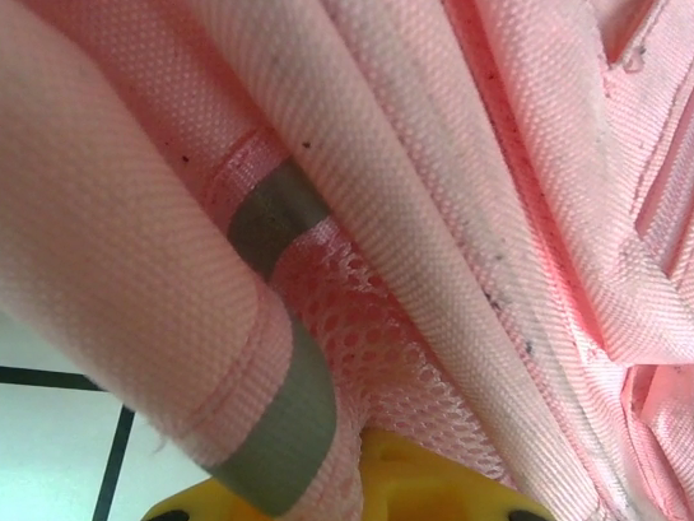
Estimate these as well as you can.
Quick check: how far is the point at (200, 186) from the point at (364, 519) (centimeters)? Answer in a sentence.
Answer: A string stretched from the point at (200, 186) to the point at (364, 519) would measure 5 centimeters.
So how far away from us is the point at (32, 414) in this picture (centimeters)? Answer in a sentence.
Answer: Looking through the camera, the point at (32, 414) is about 12 centimeters away.
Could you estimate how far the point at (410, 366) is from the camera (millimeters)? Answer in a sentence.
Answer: The depth of the point at (410, 366) is 88 millimeters.
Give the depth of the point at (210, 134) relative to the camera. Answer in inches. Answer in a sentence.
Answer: The range from the camera to the point at (210, 134) is 3 inches.
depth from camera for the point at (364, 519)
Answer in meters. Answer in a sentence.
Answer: The z-distance from the camera to the point at (364, 519) is 0.06 meters.
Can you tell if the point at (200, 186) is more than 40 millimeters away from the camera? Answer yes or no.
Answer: Yes
